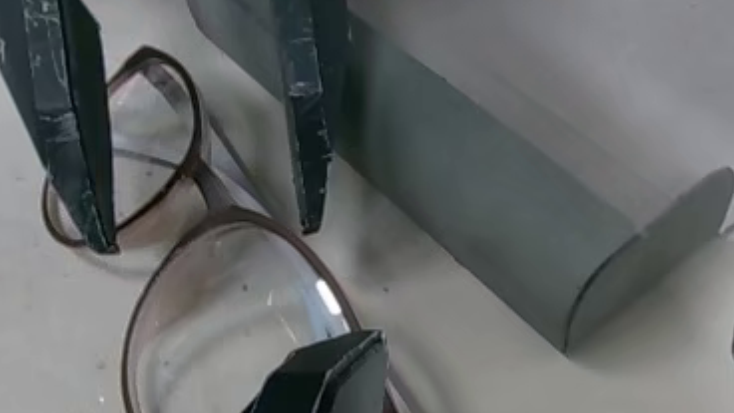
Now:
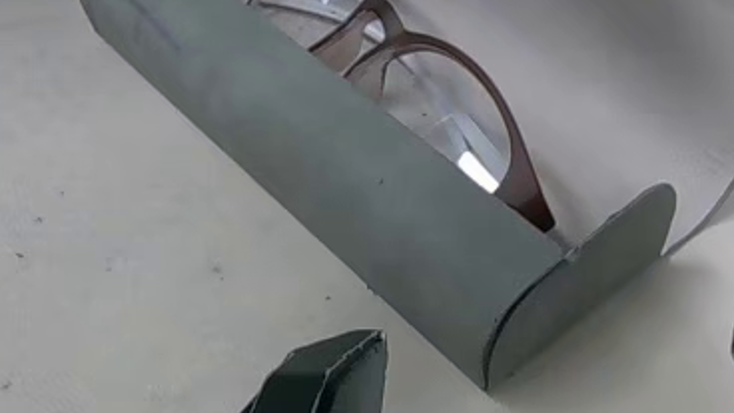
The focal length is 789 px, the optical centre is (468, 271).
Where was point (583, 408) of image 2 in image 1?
[646, 381]
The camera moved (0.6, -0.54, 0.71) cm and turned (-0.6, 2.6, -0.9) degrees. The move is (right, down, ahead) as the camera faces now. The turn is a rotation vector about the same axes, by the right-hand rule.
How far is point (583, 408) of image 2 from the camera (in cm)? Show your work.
In image 1: (646, 381)
Lens distortion: small
With the camera's turn undone = (646, 381) rotated by (0.6, -2.6, 0.9) degrees = (607, 374)
Shift in y = 374 − 408 = -34 px
Pixels from centre = 374 − 271 = 103 px
Depth = (focal length × move down − pixels from centre × move ahead) ÷ shift = (789 × (-0.54) − 103 × 0.71) ÷ (-34) = (-426.06 − 73.13) ÷ (-34) = -499.19 ÷ (-34) = 14.7 cm
